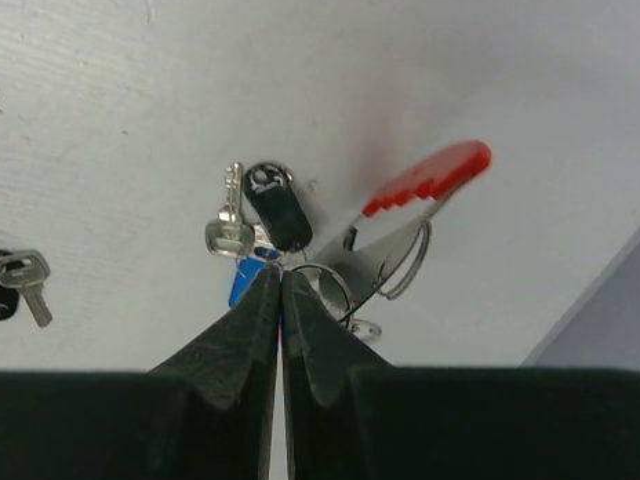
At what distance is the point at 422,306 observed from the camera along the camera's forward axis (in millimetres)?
326

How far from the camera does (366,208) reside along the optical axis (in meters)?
0.274

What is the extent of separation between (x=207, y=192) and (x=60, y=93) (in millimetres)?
79

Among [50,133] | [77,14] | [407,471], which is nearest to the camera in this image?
[407,471]

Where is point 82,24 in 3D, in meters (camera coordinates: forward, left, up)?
(0.208, 0.096, 0.087)

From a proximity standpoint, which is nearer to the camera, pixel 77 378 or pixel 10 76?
pixel 77 378

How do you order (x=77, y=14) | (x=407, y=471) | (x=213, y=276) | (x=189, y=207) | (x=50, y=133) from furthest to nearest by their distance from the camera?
(x=213, y=276) → (x=189, y=207) → (x=50, y=133) → (x=77, y=14) → (x=407, y=471)

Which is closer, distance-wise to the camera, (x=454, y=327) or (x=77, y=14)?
(x=77, y=14)

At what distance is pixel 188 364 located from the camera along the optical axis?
0.264 feet

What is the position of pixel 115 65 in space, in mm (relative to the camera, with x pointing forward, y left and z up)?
(220, 86, 73)

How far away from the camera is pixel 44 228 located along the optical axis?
26.3 cm

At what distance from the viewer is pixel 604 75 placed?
25.0 centimetres

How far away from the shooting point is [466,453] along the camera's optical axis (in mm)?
32

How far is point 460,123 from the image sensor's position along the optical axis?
25.6cm

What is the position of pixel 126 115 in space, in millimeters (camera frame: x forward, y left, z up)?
(233, 86, 55)

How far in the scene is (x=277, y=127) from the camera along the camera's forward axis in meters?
0.246

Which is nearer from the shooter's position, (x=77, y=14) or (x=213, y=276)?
(x=77, y=14)

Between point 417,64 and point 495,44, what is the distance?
3.5cm

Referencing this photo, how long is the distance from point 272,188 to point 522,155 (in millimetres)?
124

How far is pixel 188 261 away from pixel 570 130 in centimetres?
20.2

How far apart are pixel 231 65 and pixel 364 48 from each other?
58 mm

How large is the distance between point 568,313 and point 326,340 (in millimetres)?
304

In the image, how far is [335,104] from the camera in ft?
0.795
